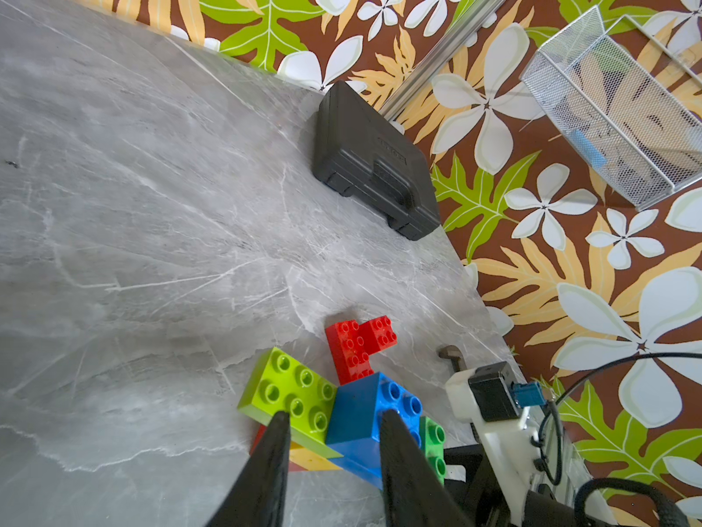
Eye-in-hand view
Before approaching the black case at <370, 163>, the arm must first move 5.1 centimeters to the right and 1.4 centimeters up.
To line up with the lime-green brick at <285, 387>, the gripper must shift left.
Counting only the direction the gripper points, the lime-green brick at <285, 387> is ahead of the jaw tips by 5.2 centimeters.
The side offset from the fingertips to the blue brick at <370, 396> works out to 1.8 centimeters to the right.
In the gripper's forward direction, the gap from the tips to the black case at <370, 163> measures 37.1 centimeters.
